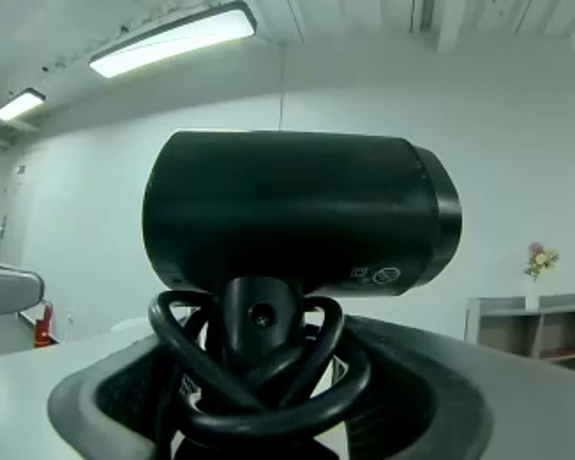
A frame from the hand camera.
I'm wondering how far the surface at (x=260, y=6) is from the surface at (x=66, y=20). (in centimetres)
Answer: 147.1 cm
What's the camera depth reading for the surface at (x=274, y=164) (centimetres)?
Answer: 9.6 cm
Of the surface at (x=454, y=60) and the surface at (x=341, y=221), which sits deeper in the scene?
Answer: the surface at (x=454, y=60)
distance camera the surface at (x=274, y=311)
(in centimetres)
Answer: 9.1 cm
